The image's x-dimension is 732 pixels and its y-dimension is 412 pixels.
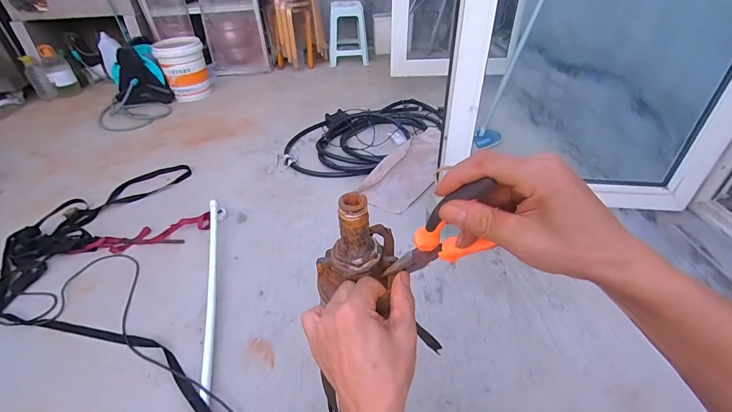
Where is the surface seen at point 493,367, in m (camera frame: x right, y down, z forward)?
(0.349, 0.443, 1.006)

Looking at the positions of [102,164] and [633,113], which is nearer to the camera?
[633,113]

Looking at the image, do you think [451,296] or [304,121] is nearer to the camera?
[451,296]

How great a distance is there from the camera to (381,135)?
1.933m

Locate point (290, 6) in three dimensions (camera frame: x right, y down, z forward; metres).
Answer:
(-0.512, -1.351, 2.489)

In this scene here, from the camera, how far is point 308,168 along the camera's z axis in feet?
5.650

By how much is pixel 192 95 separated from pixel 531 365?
8.085 feet

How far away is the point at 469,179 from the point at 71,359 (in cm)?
124.1

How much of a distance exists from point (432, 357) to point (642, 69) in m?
1.374

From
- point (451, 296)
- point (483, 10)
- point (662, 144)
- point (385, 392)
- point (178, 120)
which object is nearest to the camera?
point (385, 392)

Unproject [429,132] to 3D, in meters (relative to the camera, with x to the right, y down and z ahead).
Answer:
(0.330, -0.380, 1.895)

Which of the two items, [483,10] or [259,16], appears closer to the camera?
[483,10]

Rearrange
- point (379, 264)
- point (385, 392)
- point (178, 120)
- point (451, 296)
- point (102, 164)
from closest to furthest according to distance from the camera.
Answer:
point (385, 392)
point (379, 264)
point (451, 296)
point (102, 164)
point (178, 120)

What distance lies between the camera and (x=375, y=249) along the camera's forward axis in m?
0.361

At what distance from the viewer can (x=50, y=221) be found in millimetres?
1441

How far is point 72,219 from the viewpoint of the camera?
1.460m

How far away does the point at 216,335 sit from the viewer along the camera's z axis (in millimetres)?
1058

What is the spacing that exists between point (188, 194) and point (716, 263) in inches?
75.43

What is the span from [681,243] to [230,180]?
174.3 centimetres

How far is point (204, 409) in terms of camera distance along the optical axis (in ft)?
2.923

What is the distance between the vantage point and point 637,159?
1.439 meters

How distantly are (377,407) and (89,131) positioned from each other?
249.6cm

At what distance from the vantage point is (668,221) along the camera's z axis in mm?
1282
